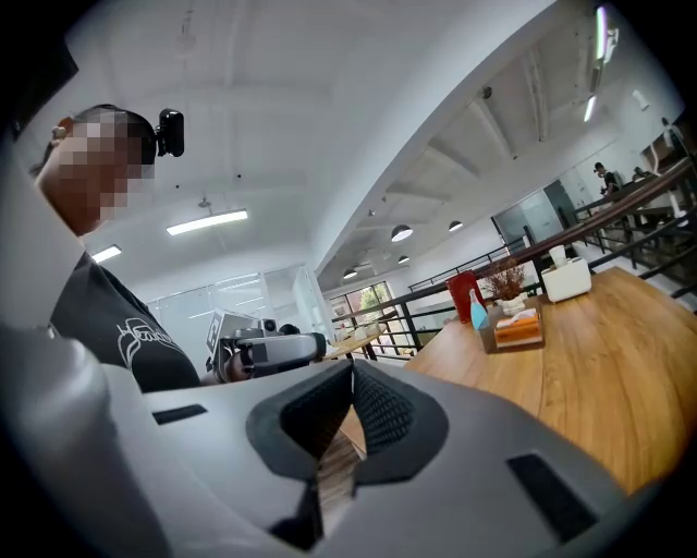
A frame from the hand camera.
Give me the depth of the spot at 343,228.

Approximately 234.2 centimeters

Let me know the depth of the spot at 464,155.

Approximately 332.5 centimeters

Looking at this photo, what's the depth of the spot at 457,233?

Approximately 593.6 centimeters

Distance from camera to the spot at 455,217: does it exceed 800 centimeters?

No

